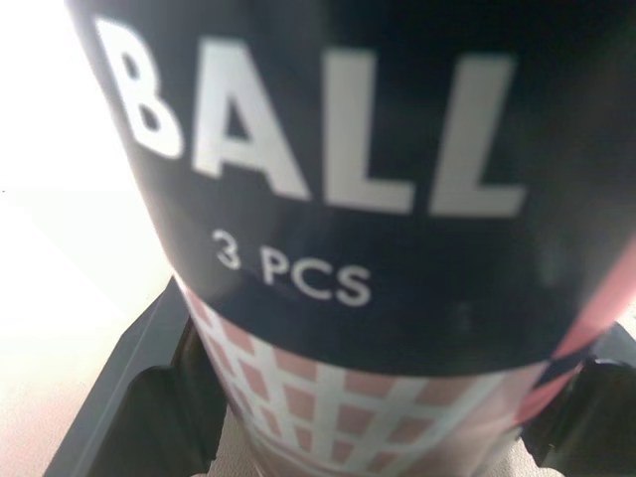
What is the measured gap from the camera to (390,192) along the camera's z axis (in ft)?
0.12

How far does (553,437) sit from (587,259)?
0.126 ft

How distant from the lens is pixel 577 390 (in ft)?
0.19

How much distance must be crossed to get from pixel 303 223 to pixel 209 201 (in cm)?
1.2

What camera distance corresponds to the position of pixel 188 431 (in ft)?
0.20

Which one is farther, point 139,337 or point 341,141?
point 139,337

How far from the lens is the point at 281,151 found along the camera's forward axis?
0.04 m

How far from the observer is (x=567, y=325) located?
1.80 inches

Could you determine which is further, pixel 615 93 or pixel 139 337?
pixel 139 337

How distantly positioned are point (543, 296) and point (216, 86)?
40 millimetres

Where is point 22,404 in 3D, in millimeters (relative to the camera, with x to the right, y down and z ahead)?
(-63, 36, 81)

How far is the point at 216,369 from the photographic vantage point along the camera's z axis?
0.06 metres

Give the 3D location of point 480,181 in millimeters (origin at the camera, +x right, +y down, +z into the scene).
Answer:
(14, -5, 34)

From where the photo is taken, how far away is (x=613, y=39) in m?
0.03

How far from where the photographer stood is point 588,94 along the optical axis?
0.03 m

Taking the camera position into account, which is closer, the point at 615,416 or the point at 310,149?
the point at 310,149

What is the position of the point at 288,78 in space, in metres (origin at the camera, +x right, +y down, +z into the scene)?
(-0.003, -0.013, 0.032)

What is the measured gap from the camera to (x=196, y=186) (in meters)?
0.04

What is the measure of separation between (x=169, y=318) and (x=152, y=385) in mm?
10
